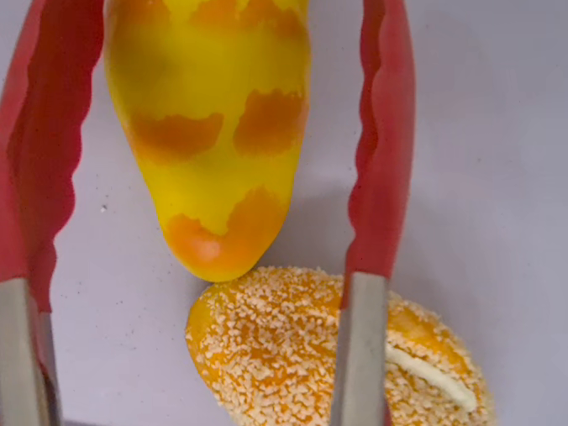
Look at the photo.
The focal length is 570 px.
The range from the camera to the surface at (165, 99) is 5.9 inches.
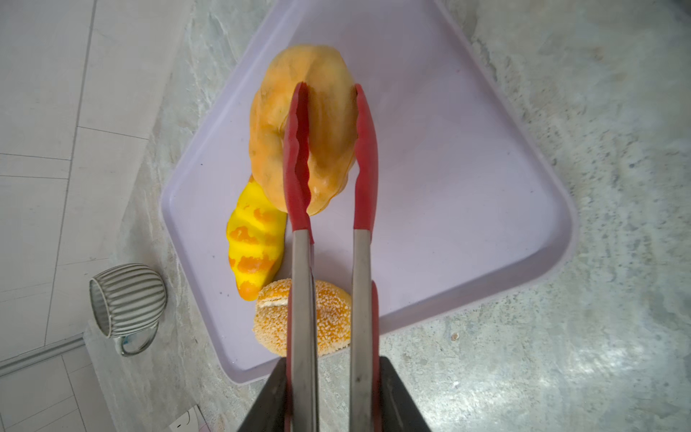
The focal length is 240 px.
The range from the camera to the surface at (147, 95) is 13.9 inches.
